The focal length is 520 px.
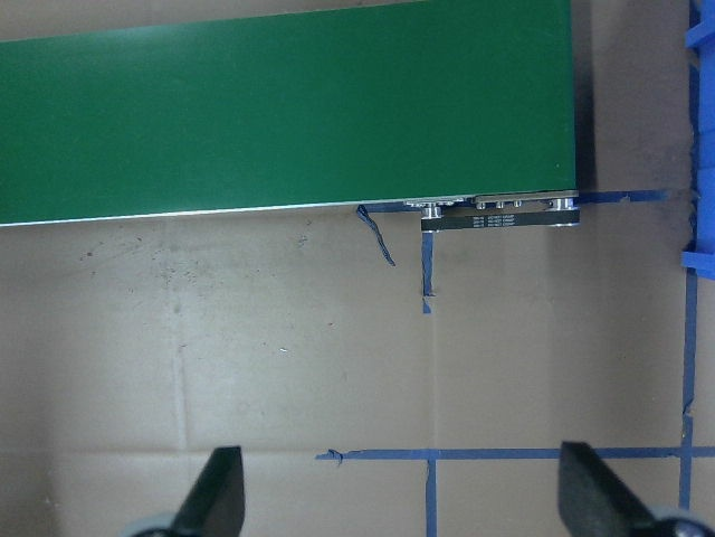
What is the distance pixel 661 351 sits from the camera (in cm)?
47.9

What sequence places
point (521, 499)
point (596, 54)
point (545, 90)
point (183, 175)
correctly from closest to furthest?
point (545, 90)
point (183, 175)
point (596, 54)
point (521, 499)

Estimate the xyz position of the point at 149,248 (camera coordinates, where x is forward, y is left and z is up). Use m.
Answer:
(0.506, 0.205, 0.019)

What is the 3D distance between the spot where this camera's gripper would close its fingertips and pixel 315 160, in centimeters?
29.5

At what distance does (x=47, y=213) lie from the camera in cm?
43.3

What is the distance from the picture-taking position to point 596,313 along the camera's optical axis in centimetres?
48.0

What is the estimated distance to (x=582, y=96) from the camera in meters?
0.462

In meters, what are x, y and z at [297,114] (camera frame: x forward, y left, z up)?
(0.411, 0.049, 0.122)

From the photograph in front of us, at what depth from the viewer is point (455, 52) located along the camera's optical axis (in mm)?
398

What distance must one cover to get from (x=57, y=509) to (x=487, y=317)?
0.486 m

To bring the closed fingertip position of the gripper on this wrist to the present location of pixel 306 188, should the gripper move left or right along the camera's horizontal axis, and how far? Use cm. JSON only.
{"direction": "left", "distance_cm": 5.4}

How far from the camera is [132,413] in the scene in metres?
0.524

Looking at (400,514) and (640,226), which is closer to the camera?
(640,226)

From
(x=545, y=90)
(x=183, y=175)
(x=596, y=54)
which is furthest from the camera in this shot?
(x=596, y=54)

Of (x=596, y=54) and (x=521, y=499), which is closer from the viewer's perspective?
(x=596, y=54)

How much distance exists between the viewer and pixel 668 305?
0.475 m

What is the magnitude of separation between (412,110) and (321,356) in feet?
0.799

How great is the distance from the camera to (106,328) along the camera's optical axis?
20.36 inches

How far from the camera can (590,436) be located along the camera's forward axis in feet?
1.612

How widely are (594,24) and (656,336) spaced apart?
0.938ft

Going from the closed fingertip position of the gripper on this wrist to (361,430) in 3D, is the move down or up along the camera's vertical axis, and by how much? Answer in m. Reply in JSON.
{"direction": "down", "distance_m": 0.100}

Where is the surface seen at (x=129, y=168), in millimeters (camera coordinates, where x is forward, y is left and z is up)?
(425, 189, 82)

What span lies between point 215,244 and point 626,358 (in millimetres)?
402

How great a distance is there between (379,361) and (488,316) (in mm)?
113

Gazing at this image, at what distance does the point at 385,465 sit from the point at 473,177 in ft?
0.955

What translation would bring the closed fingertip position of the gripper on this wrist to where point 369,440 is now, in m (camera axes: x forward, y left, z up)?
(0.348, 0.003, -0.110)

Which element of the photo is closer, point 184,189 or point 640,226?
point 184,189
